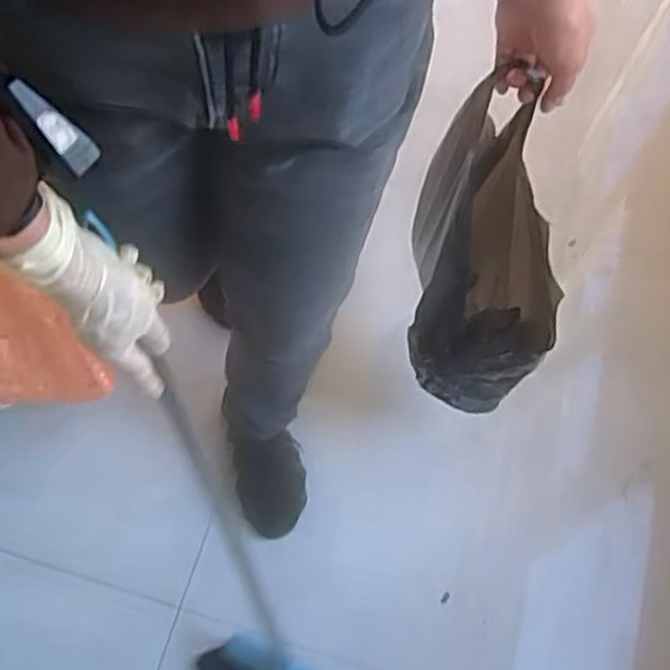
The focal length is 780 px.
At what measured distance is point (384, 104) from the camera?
1.805ft

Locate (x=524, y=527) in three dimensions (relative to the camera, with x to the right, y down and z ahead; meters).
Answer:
(0.272, 0.278, 1.124)

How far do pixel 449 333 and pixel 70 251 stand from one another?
0.519 metres

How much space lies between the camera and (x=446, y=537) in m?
1.113

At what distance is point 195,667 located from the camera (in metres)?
1.017

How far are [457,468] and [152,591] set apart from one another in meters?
0.472

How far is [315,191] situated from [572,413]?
73.2 centimetres

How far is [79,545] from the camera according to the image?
44.35 inches

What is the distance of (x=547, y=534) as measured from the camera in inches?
44.33

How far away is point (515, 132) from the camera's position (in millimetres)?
770

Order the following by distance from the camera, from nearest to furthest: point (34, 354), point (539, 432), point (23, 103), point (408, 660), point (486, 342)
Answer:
point (23, 103), point (486, 342), point (34, 354), point (408, 660), point (539, 432)

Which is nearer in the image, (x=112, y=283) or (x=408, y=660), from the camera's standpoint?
(x=112, y=283)

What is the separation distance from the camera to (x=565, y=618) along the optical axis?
108.1 cm

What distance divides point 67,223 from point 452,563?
80.0 centimetres

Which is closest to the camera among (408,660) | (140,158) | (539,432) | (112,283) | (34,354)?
(112,283)

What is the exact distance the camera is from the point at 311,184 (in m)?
0.606

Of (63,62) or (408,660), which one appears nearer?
(63,62)

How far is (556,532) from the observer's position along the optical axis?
3.707 ft

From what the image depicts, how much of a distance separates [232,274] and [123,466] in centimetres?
52.6

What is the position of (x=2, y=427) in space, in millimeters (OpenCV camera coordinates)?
(-519, 144, 1198)

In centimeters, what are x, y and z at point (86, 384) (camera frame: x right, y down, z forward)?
(-33.1, 6.5, 102.5)

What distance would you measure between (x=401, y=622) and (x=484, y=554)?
0.504 feet
